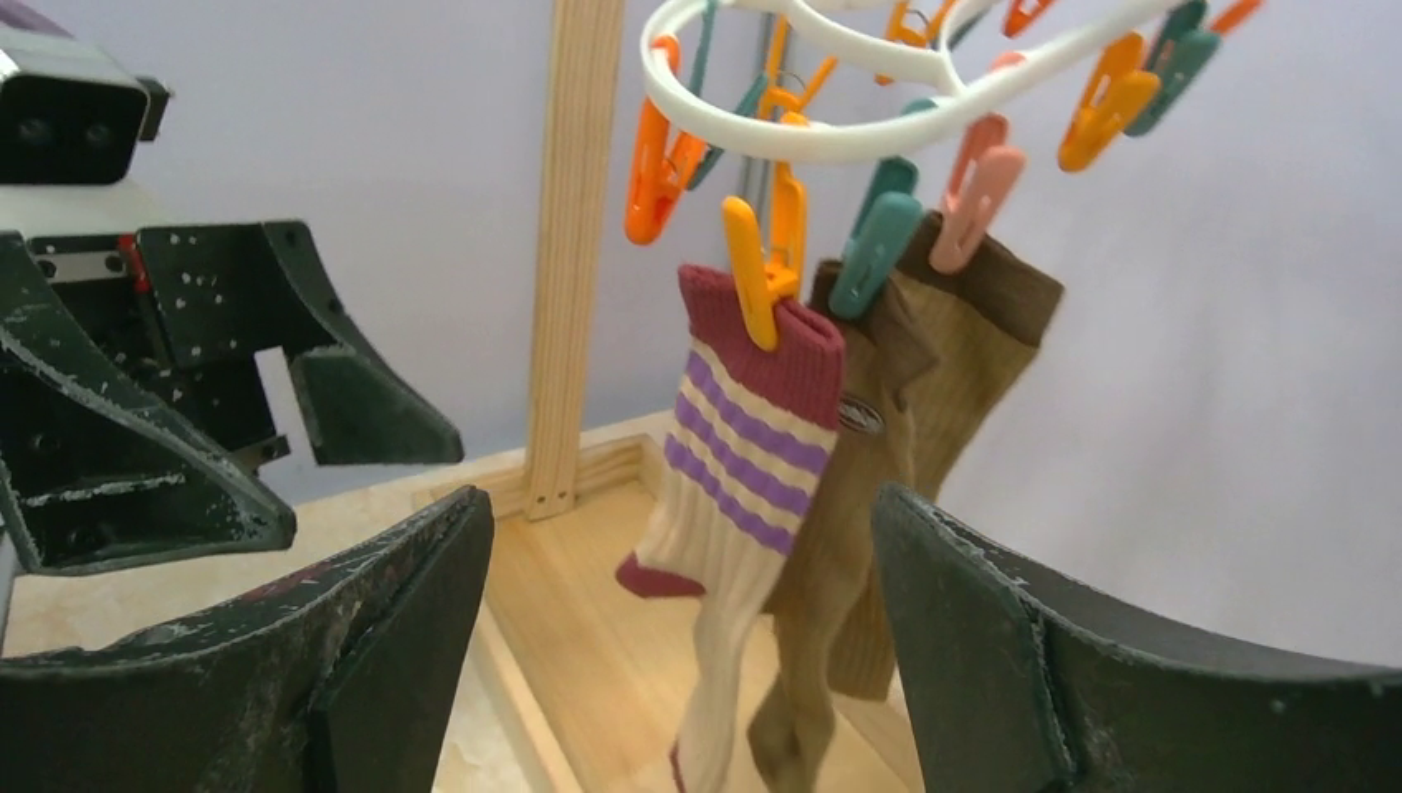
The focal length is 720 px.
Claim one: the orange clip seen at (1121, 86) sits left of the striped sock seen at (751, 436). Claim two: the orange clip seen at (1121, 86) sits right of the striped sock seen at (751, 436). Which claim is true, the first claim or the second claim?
The second claim.

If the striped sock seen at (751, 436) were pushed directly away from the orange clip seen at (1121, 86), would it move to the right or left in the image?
Left.

